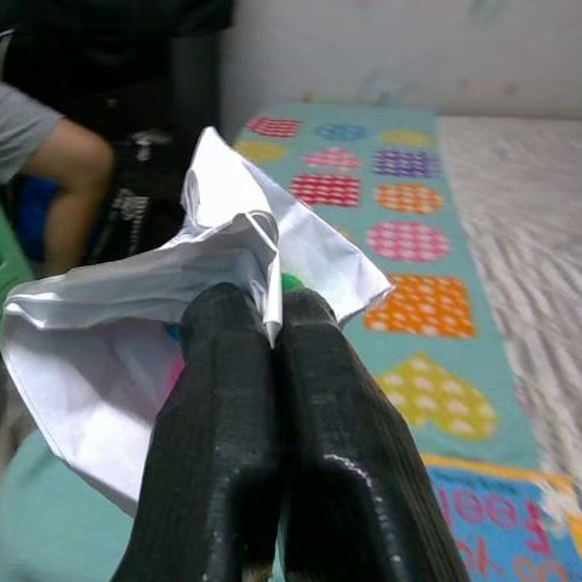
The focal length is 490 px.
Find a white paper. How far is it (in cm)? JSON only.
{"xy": [91, 357], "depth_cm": 12.2}
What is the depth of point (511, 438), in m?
0.44
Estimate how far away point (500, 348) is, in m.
0.54
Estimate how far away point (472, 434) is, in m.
0.44
